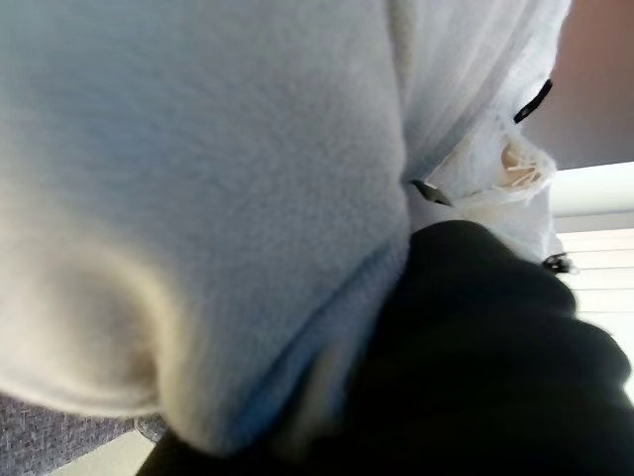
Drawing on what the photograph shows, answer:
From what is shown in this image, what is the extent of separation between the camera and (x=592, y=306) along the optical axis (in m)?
1.257

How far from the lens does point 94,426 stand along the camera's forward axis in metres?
0.328

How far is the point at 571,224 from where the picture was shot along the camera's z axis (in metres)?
1.085
